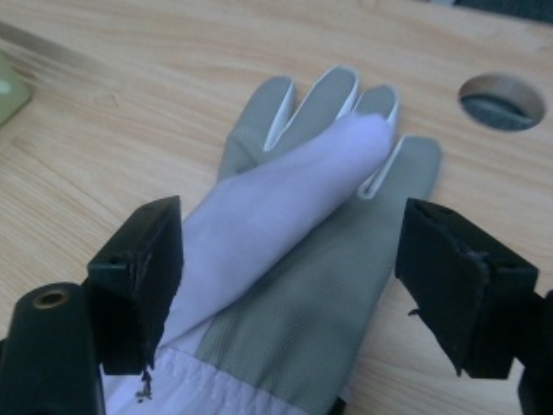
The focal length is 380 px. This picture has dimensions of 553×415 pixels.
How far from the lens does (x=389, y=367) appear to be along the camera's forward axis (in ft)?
0.556

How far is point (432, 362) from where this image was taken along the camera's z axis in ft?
0.559

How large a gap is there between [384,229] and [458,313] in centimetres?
10.2

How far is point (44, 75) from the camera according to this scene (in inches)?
11.01

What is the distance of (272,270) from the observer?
164 millimetres

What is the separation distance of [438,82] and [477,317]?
0.224 metres

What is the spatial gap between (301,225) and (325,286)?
2.8cm

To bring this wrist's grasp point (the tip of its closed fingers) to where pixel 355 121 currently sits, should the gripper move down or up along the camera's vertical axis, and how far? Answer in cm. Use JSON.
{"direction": "up", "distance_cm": 4.3}

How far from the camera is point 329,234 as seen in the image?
0.568 ft

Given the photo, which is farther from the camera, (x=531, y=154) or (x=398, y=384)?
(x=531, y=154)

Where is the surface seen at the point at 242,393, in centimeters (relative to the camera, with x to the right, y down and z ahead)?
(-1.3, 6.9, 13.9)

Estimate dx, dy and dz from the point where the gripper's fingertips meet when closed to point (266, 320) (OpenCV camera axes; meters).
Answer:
(-0.006, 0.040, 0.040)

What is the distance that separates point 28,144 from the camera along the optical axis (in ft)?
0.806

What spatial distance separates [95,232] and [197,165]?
0.235ft

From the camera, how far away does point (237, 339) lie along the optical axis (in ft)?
0.488

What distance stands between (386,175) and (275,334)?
97 millimetres

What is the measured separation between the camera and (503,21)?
11.20 inches

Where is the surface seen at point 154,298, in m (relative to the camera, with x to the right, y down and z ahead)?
(-0.026, 0.019, 0.079)

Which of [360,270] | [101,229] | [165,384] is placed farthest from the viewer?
[101,229]

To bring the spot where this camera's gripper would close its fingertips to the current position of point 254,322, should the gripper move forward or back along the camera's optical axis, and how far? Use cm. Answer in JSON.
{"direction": "forward", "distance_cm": 4.0}

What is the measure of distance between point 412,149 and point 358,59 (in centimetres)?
10.2

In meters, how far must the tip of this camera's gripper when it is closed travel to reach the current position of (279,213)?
0.042

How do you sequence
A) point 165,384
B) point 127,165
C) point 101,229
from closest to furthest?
1. point 165,384
2. point 101,229
3. point 127,165

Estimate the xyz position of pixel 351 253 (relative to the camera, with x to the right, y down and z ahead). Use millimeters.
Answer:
(33, 20, 168)

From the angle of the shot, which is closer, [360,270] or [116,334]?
[116,334]

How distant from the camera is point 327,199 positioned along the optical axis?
15.7 centimetres

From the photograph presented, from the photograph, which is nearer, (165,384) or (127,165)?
(165,384)
